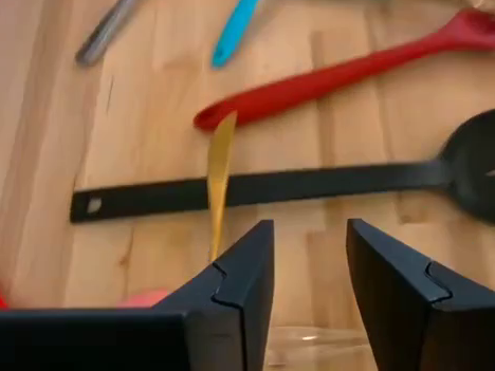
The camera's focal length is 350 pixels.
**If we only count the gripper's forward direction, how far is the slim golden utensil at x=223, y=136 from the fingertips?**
About 13.3 centimeters.

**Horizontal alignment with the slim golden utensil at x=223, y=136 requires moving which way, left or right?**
Pretty sure it's left.

